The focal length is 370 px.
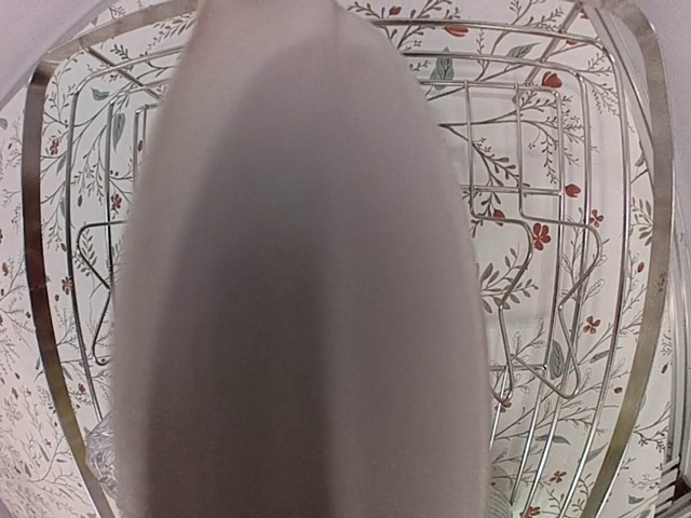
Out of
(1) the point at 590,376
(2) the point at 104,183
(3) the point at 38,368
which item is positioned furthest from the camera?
(3) the point at 38,368

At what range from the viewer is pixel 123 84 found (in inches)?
9.53

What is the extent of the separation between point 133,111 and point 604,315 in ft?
1.278

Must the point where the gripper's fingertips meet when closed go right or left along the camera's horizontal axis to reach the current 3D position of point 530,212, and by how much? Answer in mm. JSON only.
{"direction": "right", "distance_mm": 117}

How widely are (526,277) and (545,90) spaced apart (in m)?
0.127

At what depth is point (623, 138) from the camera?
19.9cm

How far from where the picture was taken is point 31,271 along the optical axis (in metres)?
0.151

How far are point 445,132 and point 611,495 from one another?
360 millimetres

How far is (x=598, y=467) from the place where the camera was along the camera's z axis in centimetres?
23.3

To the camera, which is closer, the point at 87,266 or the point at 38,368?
the point at 87,266

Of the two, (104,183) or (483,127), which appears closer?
(483,127)

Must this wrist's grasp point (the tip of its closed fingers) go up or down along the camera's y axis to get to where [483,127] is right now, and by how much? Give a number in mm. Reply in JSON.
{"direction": "up", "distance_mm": 135}

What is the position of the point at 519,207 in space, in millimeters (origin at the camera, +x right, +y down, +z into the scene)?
(111, -32, 217)

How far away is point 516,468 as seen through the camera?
0.797 feet

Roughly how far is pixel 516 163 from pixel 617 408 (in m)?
0.213

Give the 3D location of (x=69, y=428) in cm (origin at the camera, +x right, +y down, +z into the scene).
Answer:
(-17.1, 10.5, 16.4)

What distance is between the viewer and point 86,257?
0.881 feet

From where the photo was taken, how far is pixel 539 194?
0.214 meters

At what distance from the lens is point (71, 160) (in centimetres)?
25.9

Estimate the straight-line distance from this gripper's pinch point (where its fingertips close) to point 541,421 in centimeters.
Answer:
21.6

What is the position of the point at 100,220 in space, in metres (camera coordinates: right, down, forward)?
(-0.207, -0.031, 0.261)

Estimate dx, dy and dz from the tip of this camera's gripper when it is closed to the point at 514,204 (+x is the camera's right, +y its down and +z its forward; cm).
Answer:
(10.6, -8.6, 12.4)

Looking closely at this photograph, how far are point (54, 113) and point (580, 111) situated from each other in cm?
44.3

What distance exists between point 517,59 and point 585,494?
1.200 feet

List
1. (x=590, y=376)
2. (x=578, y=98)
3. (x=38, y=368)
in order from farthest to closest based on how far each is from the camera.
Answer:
1. (x=38, y=368)
2. (x=590, y=376)
3. (x=578, y=98)

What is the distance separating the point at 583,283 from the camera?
0.713 ft
